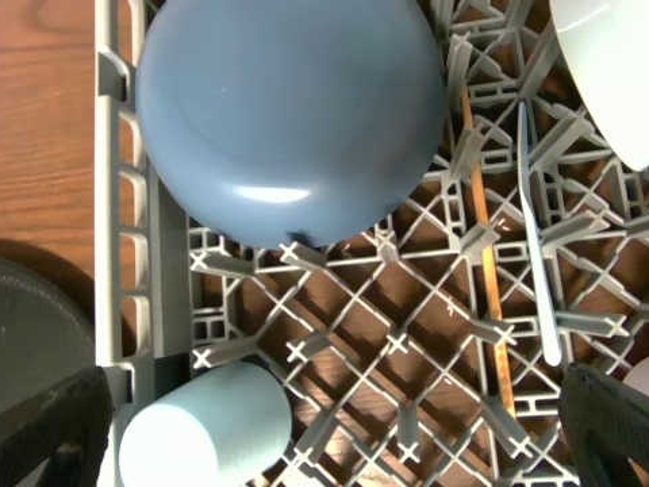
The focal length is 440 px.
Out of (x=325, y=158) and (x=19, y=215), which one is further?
(x=19, y=215)

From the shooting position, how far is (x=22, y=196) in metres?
0.386

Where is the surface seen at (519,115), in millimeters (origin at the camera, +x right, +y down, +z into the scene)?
(132, -86, 290)

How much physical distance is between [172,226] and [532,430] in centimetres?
28.3

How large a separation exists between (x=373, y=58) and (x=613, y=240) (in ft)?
0.652

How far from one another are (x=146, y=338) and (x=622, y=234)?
31.1 centimetres

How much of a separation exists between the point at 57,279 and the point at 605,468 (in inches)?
15.75

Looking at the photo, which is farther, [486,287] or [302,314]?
[302,314]

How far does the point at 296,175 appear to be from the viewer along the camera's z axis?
0.240 meters

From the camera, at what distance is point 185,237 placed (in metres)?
0.331

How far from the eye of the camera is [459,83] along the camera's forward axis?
10.52 inches

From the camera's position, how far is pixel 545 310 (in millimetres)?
256

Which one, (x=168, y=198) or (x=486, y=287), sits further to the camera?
(x=168, y=198)

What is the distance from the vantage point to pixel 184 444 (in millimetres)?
222

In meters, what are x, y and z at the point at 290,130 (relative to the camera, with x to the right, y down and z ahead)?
(-0.019, -0.062, 0.240)

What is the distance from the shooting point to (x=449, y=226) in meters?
0.299

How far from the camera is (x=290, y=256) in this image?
0.799 feet

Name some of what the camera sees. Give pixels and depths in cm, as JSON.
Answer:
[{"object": "light-blue cup", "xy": [200, 426], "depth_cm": 22.4}, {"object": "wooden chopstick", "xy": [490, 271], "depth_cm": 28.0}, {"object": "white spoon", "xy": [533, 232], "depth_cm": 26.8}, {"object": "dark blue plate", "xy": [287, 110], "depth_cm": 24.1}, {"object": "white bowl", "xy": [640, 68], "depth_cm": 19.9}]
